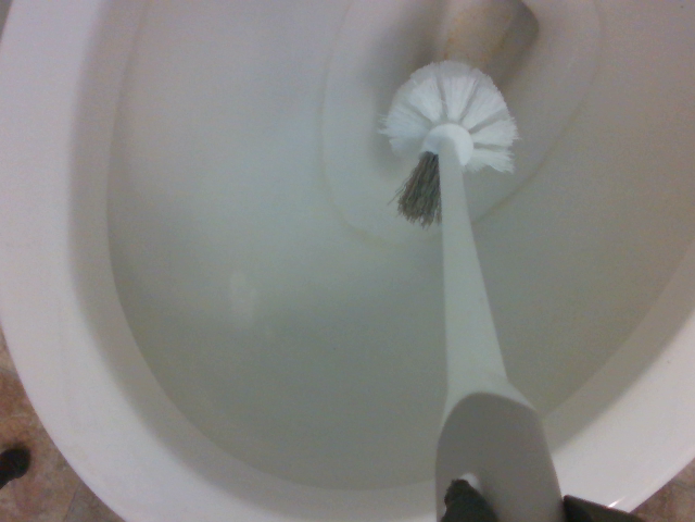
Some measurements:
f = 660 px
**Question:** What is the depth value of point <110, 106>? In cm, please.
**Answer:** Around 30.4 centimeters.

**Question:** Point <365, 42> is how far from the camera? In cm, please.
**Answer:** Around 45.4 centimeters.

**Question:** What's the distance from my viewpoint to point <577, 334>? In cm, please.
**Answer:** Around 33.5 centimeters.

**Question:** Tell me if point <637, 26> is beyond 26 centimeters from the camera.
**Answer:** Yes.

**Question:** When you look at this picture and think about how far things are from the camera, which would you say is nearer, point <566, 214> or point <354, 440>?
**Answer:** Point <354, 440>.

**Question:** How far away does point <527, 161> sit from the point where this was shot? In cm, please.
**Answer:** Around 45.2 centimeters.

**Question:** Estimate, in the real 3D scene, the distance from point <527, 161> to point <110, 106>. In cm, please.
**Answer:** Around 27.4 centimeters.

